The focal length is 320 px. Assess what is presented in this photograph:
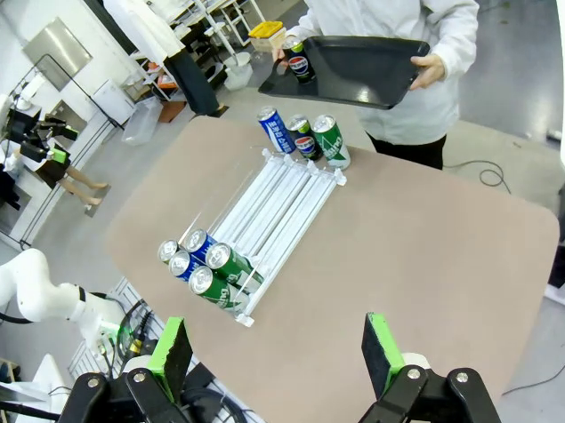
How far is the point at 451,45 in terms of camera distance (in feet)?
1.76

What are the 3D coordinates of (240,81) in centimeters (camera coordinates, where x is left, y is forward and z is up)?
(39.4, 286.5, 122.9)

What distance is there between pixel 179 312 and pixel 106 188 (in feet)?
9.97

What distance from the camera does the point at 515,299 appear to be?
428 mm

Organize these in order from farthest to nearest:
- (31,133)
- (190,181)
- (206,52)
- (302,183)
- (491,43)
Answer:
(206,52) → (491,43) → (190,181) → (302,183) → (31,133)

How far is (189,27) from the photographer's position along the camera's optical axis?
9.345ft

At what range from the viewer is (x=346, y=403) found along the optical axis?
46.0 centimetres

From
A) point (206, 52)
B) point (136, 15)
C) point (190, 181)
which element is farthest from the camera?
point (206, 52)

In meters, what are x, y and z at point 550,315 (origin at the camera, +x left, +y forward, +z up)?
(-1.193, 1.025, -0.453)

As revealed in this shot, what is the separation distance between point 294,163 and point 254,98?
7.076 ft

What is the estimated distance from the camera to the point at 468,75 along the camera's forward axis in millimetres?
1913

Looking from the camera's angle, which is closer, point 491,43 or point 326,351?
point 326,351

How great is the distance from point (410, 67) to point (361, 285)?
0.44 metres

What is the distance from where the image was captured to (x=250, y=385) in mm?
543

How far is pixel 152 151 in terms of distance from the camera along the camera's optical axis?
3113 mm

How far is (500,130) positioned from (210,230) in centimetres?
176.5

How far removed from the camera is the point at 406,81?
56.4cm

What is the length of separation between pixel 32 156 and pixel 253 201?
51.4 centimetres

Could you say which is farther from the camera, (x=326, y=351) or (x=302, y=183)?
(x=302, y=183)

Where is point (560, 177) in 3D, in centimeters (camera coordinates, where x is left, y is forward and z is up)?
(-150.5, 128.0, 19.6)

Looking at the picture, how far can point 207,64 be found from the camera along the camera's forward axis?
3.19m

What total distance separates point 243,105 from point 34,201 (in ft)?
10.79
